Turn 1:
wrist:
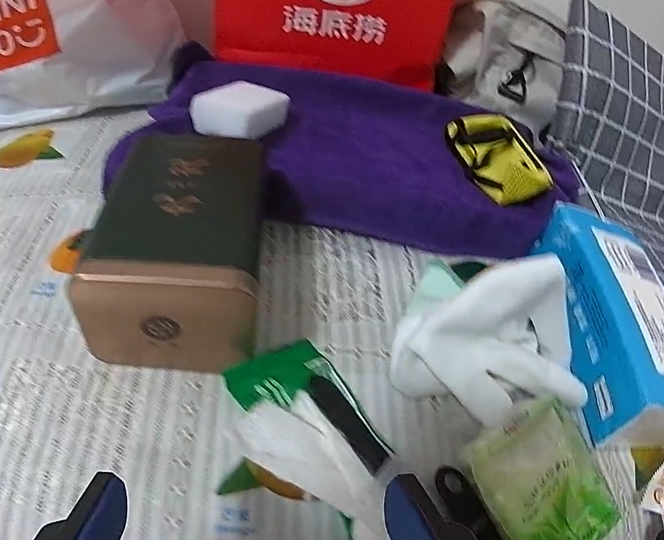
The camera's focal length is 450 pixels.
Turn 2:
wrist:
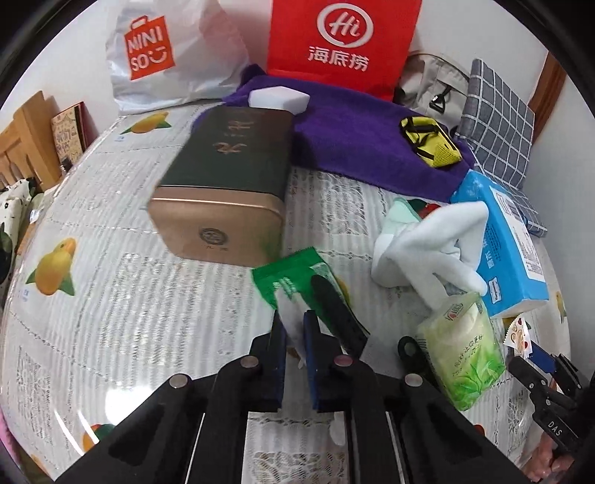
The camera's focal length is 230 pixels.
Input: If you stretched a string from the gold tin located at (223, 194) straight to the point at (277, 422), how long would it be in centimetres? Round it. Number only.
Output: 13
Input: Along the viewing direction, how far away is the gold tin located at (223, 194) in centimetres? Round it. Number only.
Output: 11
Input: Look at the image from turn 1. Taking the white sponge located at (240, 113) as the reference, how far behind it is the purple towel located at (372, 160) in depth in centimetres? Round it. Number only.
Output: 6
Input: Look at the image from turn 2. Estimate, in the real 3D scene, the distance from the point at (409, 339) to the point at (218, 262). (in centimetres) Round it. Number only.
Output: 15
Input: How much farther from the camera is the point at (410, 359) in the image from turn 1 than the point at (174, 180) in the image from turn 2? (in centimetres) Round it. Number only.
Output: 10
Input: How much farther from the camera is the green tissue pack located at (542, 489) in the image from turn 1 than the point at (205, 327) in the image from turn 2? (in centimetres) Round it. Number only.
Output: 3
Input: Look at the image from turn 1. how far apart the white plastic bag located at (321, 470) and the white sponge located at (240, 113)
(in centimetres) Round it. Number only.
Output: 26
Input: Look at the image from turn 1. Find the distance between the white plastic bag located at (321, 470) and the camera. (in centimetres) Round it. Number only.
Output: 15
